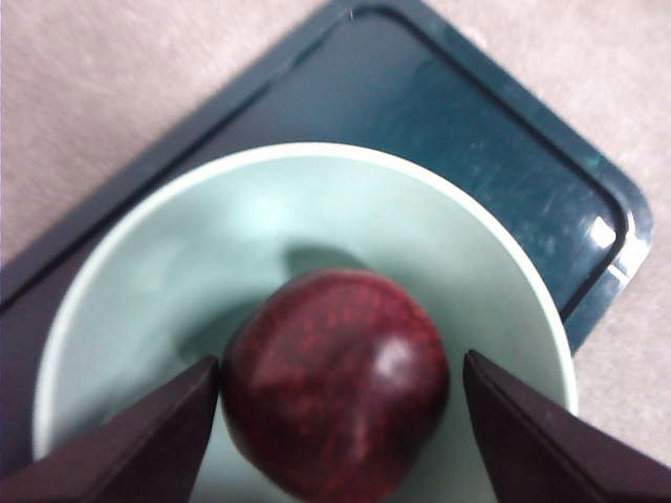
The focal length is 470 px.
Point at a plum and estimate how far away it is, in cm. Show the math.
Location: (336, 384)
Opposite edges: (263, 473), (411, 299)
Size in pixels = √((411 − 263)² + (473 − 299)²) = 228 px
Real size ≈ 5.0 cm
Distance from the camera = focal length × real size / size in pixels = 470 × 5.0 / 228 = 10.3 cm
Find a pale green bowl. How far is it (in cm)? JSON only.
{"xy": [167, 271], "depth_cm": 13.4}
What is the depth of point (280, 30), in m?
0.199
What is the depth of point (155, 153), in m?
0.176
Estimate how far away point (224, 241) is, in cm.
14.5
